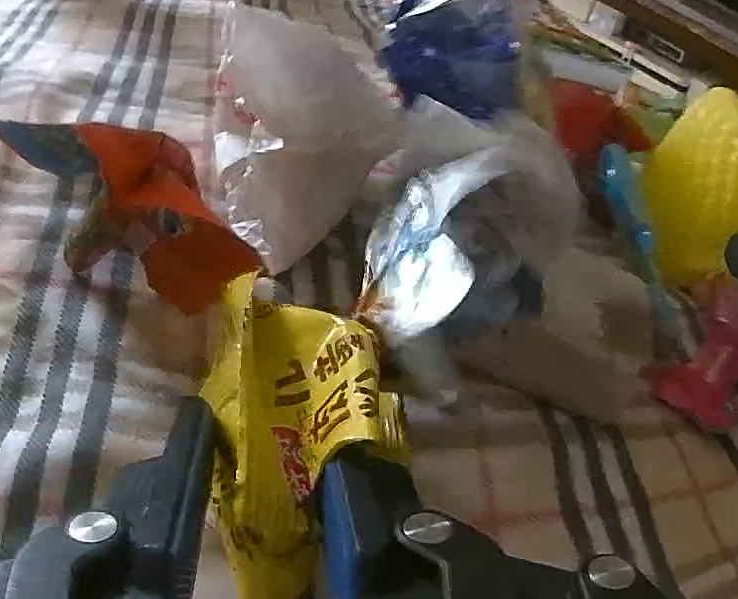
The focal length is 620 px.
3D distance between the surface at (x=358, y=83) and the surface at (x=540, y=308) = 8.6 cm
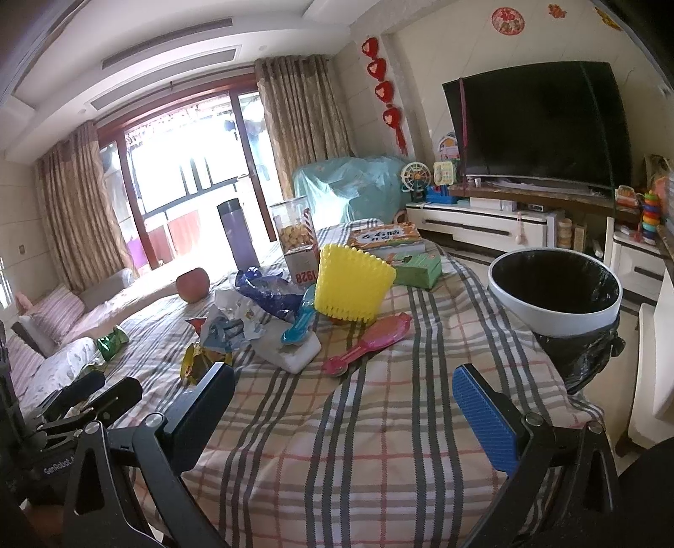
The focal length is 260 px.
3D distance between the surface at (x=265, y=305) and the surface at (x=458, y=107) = 179.2 cm
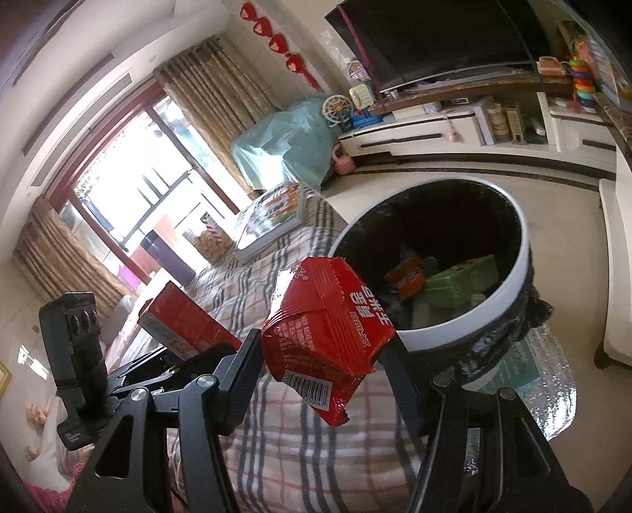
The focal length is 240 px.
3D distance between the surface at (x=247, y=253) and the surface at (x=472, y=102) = 131.5 cm
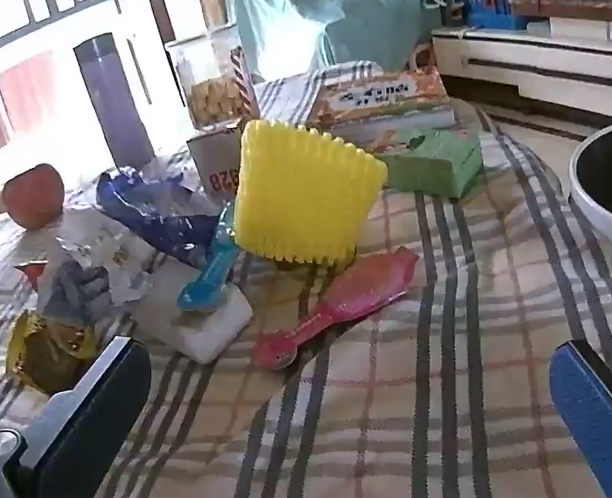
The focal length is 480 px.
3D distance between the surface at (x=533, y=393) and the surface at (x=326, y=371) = 10.1 cm
